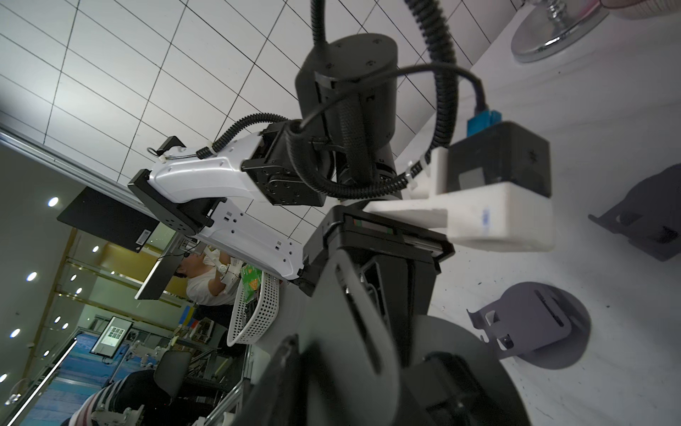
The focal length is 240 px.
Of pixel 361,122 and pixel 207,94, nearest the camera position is pixel 361,122.
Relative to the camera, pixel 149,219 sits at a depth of 77 centimeters.
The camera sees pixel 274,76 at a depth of 60 centimeters.
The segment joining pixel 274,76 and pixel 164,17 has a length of 25 centimeters.
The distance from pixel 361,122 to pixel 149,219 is 86 centimeters.
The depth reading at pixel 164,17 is 52 centimeters.
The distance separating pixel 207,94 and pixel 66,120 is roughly 34 centimeters.
